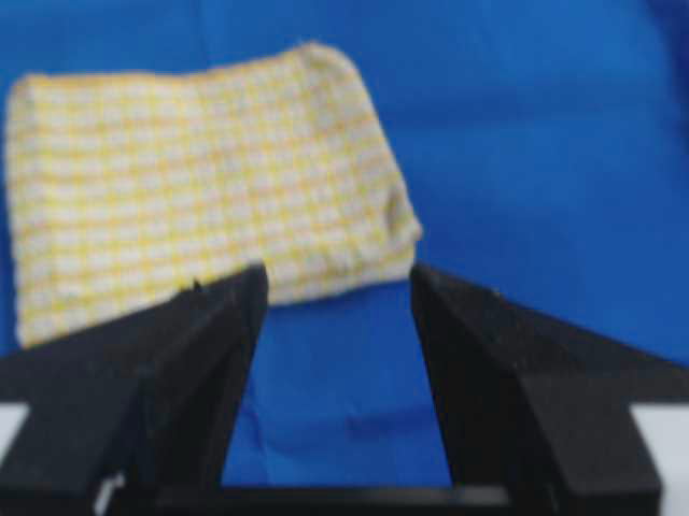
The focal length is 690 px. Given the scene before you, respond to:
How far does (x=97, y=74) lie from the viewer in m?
0.371

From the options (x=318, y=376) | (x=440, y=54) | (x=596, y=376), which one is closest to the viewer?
(x=596, y=376)

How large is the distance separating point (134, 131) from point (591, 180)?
23.6cm

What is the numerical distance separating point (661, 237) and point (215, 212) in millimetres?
223

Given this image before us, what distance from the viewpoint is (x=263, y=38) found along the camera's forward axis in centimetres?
38.9

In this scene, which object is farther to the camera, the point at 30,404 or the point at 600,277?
the point at 600,277

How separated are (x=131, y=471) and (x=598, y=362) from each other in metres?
0.065

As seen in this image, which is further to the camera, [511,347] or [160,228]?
[160,228]

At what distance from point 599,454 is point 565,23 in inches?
14.90

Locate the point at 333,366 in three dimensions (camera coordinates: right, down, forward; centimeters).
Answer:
(0.0, 5.0, 30.7)

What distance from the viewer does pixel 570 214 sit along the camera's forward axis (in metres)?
0.349

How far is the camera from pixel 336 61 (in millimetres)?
357

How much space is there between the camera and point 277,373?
11.99 inches

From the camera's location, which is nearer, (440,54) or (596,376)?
(596,376)

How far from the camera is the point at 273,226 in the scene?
1.060ft

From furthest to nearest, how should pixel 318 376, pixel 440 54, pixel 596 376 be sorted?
pixel 440 54, pixel 318 376, pixel 596 376

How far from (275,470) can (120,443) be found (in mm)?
208

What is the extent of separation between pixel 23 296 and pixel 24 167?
2.47 inches

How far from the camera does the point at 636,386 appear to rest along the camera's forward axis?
0.088 metres

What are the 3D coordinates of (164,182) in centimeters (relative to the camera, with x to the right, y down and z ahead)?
(-8.1, -3.5, 33.0)

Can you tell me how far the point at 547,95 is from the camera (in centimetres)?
38.2

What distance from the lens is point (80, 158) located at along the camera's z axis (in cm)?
32.7

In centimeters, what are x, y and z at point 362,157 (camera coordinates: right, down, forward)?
(1.5, -4.8, 33.9)
